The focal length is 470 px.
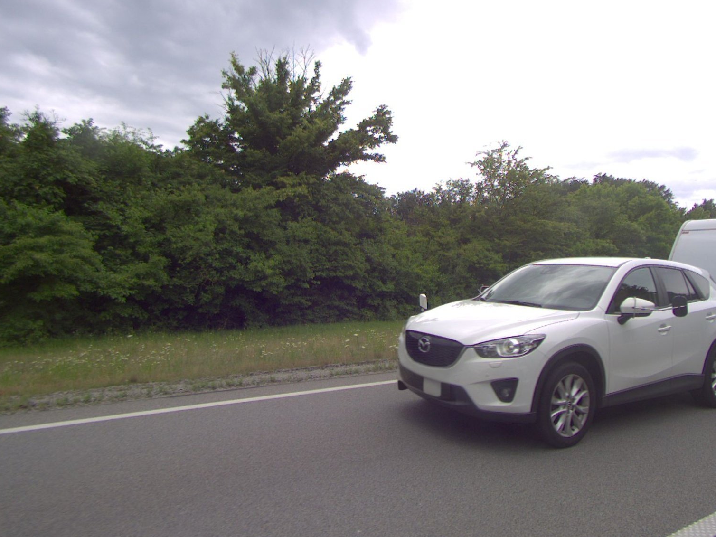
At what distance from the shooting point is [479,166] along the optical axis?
90.3 ft

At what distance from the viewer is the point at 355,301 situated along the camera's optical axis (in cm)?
1970

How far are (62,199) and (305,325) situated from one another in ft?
28.8

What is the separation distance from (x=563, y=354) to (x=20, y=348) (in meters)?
11.6

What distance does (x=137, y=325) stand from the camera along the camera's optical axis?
14.1m

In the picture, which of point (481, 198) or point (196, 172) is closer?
point (196, 172)

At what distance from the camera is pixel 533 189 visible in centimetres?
2420

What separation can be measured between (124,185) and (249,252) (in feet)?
18.4

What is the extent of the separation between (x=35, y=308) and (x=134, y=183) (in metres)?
5.30

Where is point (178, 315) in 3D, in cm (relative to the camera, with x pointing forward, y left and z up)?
(1573, 602, -153)

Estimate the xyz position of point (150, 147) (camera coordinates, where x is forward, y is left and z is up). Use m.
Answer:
(18.06, 7.99, 4.48)

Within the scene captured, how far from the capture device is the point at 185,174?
1874cm

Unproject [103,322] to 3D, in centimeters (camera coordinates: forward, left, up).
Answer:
(1355, 733, -149)

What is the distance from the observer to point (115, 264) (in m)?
14.3

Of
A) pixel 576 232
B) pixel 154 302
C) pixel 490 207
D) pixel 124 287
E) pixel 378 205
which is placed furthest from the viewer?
pixel 576 232

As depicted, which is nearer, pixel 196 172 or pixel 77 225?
pixel 77 225

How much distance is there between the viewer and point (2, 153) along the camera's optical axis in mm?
14359

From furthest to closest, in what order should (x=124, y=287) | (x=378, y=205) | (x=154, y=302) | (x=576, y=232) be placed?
1. (x=576, y=232)
2. (x=378, y=205)
3. (x=154, y=302)
4. (x=124, y=287)

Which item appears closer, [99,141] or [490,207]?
[99,141]

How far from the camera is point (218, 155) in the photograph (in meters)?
20.5

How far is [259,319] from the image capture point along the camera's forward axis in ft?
52.0

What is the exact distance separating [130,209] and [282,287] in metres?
5.33

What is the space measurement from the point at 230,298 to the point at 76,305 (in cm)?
425
